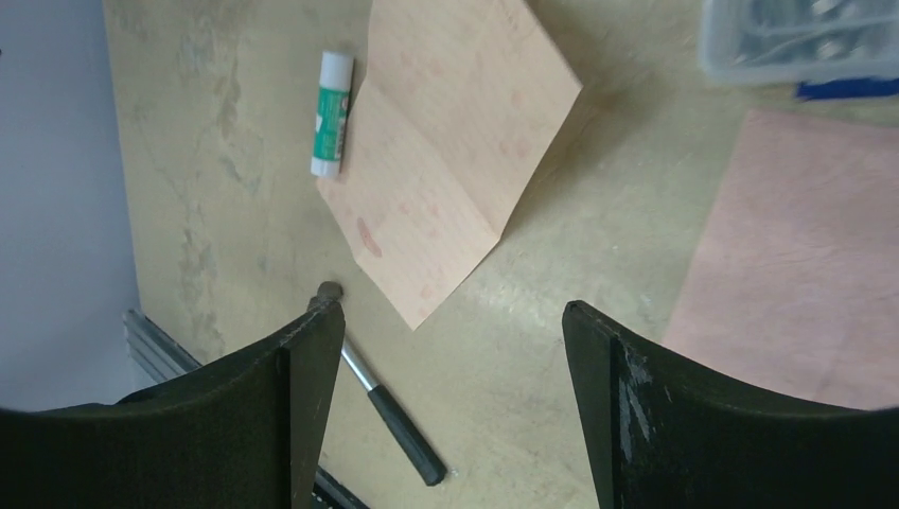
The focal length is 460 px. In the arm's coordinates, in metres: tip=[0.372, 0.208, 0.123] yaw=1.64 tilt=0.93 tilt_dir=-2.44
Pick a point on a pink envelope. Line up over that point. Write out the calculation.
Pink envelope: at (785, 318)
Spot straight below the gripper: (587, 294)
Error right in the image ≈ 0.083 m
Error up in the image ≈ -0.001 m
Image right, in the arm's axes = (cos(yaw), sin(yaw)) = (cos(1.64), sin(1.64)) = (-0.069, 0.998)
Image up, in the arm's axes = (-sin(yaw), cos(yaw)) = (-0.998, -0.069)
Move = error right · image right + error up · image up = 0.083 · (-0.069, 0.998) + (-0.001) · (-0.998, -0.069) = (-0.005, 0.083) m
Goal = tip + move = (0.372, 0.208) + (-0.005, 0.083) = (0.367, 0.291) m
Length of the move = √((-0.005)² + 0.083²) = 0.083 m
Lined up before moving (within 0.02 m)? 0.083 ≥ 0.02, so no
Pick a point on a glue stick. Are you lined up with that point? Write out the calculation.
Glue stick: at (335, 80)
Spot straight below the gripper: (587, 294)
Error right in the image ≈ -0.162 m
Error up in the image ≈ 0.126 m
Image right, in the arm's axes = (cos(yaw), sin(yaw)) = (cos(1.64), sin(1.64)) = (-0.069, 0.998)
Image up, in the arm's axes = (-sin(yaw), cos(yaw)) = (-0.998, -0.069)
Move = error right · image right + error up · image up = -0.162 · (-0.069, 0.998) + 0.126 · (-0.998, -0.069) = (-0.115, -0.170) m
Goal = tip + move = (0.372, 0.208) + (-0.115, -0.170) = (0.257, 0.038) m
Length of the move = √((-0.115)² + (-0.170)²) = 0.205 m
Lined up (within 0.02 m)? 0.205 ≥ 0.02, so no
